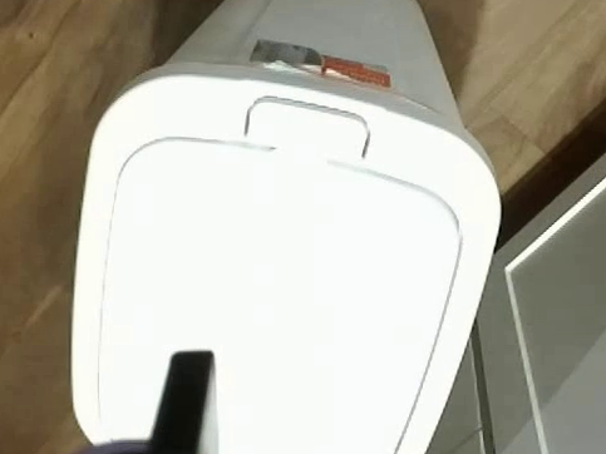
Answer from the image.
What is the distance between the white lid @ x=280, y=307 and the spot at x=240, y=156, measured point to point in inches? No need to be exact.
5

The spot at x=604, y=21 is how far from the camera in inches? No need to be exact.
47

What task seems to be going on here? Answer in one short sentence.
The gripper seems to be reaching toward the white container, perhaps to open or close its lid.

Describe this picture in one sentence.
A white bin-like container with a rounded lid stands on a wood-look floor beside a grey panelled surface, with a dark gripper finger showing at the bottom edge.

how far away is the spot at x=295, y=301 from the camera in this shot
Answer in inches. No need to be exact.
29

Depth to the white lid @ x=280, y=307, please. Answer in inches. No need to be exact.
29

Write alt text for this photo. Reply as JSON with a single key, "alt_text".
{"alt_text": "View from above of a white lidded container on a wood-look floor, with a dark gripper finger at the bottom edge"}

